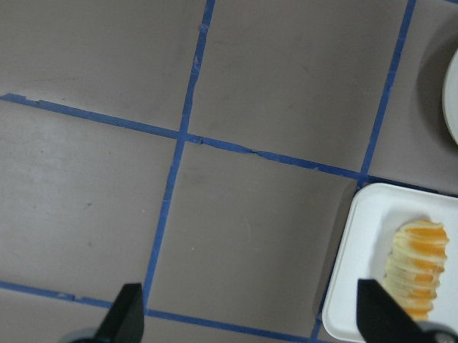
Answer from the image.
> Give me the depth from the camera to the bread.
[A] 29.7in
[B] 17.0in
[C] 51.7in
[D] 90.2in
B
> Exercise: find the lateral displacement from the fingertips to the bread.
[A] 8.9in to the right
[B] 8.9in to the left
A
